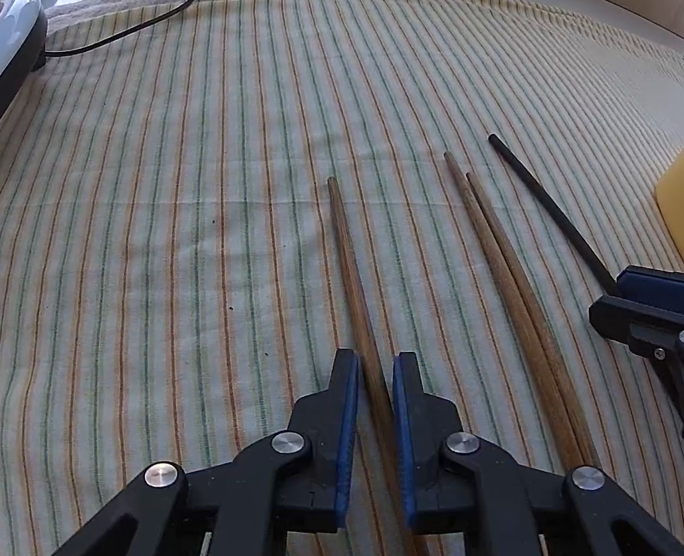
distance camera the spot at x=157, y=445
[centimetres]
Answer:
11.0 centimetres
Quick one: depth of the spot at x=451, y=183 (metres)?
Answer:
0.174 metres
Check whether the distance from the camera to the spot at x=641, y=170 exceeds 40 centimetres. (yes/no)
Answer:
no
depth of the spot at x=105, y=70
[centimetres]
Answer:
18.2 centimetres
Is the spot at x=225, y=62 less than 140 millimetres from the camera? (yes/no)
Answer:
no
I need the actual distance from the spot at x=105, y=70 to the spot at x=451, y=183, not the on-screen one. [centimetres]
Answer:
20.0 centimetres
